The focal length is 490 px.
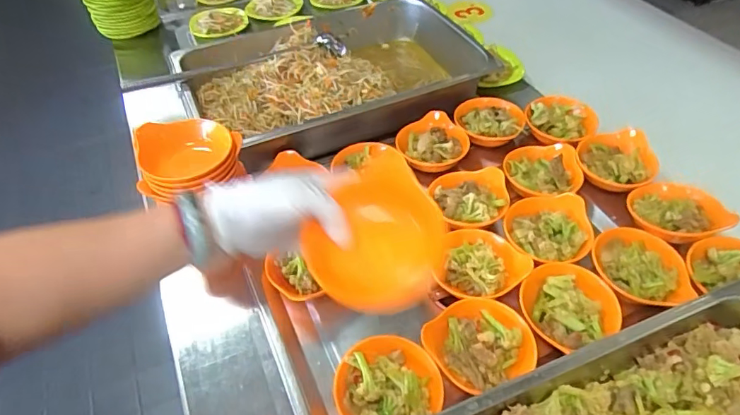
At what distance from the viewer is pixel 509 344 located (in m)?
0.57

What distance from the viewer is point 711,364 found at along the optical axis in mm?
516

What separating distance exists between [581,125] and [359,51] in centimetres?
43.5

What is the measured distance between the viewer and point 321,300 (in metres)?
0.65

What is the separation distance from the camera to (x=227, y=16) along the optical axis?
1082 millimetres

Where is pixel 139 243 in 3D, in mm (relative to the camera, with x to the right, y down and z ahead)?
(-177, 28, 376)

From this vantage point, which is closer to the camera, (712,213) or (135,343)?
(712,213)

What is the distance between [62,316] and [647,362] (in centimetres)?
56.3

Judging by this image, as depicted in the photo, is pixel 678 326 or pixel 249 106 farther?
pixel 249 106

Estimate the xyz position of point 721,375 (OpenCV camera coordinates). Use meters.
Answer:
(0.358, 0.171, 0.510)

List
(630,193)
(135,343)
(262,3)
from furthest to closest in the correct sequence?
(135,343)
(262,3)
(630,193)

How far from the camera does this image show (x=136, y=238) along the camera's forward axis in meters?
0.38

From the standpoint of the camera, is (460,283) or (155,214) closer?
(155,214)

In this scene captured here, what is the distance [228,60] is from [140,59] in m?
0.36

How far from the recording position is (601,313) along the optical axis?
23.51 inches

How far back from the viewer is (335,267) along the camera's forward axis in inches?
15.90

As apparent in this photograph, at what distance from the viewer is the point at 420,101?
2.617 feet

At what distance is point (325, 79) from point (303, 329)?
1.402 ft

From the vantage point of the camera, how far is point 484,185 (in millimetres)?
735

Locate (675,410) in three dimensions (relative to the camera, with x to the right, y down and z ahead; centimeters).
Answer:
(32.1, 21.4, 52.6)

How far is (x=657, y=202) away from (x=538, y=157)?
17.7 centimetres

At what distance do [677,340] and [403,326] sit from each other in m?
0.30

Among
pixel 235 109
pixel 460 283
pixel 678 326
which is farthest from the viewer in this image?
pixel 235 109
